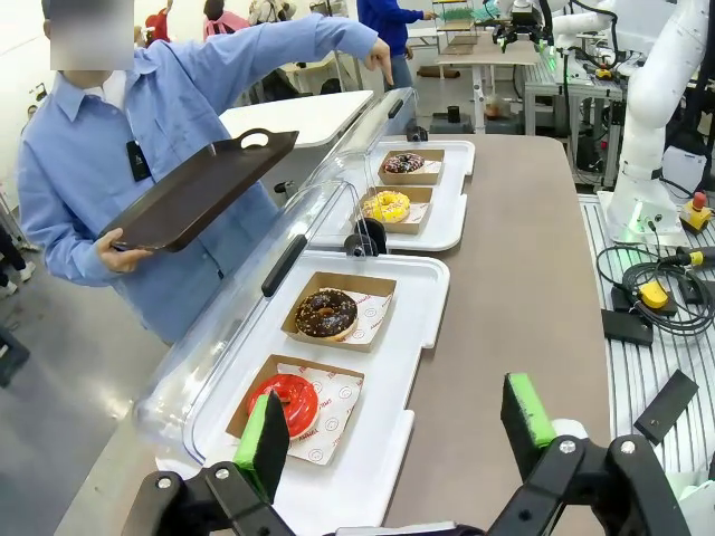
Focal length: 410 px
<question>How far apart are the point at (541, 362) and the point at (642, 141) in real space, point to point? Answer in inches.</question>
<answer>24.5</answer>
<question>How far apart are the point at (370, 284) and the point at (121, 382) in real space, point to point? Answer in inches.</question>
<answer>69.7</answer>
<question>How far apart are the point at (165, 72) and the point at (618, 112) in real space, point to point? Answer in inches.</question>
<answer>89.9</answer>
<question>Is the distance from the camera to the point at (642, 141) smaller than the distance from the camera to the point at (541, 362)? Write 1 for yes and 0 for no.</question>
<answer>0</answer>
<question>Compute the depth of the point at (165, 72) in camera coordinates. Answer in inches.</question>
<answer>25.2</answer>
<question>How far away does the point at (87, 423) sit from the point where this was shot? Answer in inches.</question>
<answer>63.4</answer>
